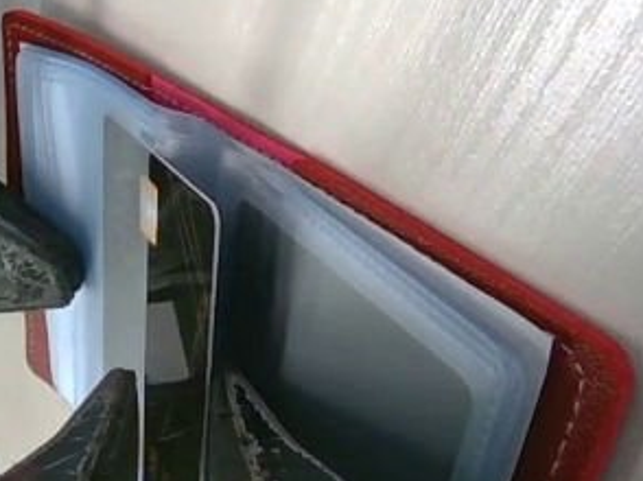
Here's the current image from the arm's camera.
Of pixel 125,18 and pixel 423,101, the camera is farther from pixel 125,18.
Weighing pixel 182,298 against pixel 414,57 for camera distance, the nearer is pixel 414,57.
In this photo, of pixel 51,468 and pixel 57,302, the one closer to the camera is pixel 51,468.
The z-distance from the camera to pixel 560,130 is 4 in.
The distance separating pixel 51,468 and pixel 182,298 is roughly 2 in.
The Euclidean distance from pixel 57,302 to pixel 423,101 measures 4 in.
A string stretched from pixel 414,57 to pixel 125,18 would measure 3 in.
